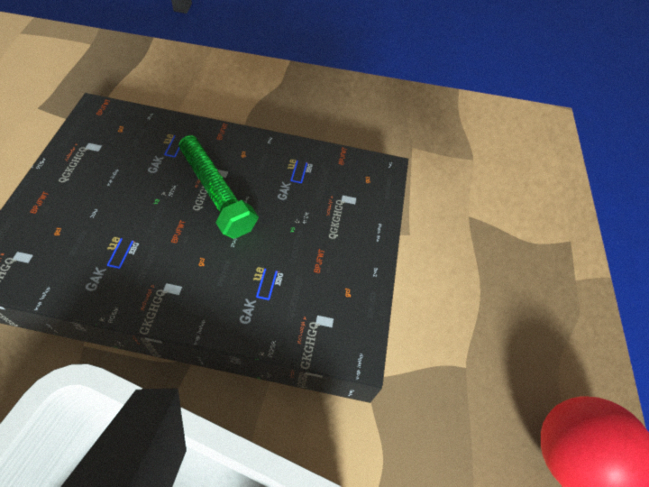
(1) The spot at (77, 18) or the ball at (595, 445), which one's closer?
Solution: the ball at (595, 445)
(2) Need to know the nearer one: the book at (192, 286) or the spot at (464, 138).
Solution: the book at (192, 286)
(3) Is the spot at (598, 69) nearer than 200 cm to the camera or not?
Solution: yep
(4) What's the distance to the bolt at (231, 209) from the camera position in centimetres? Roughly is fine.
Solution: about 19 cm
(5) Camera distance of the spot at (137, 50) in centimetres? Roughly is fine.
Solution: about 31 cm
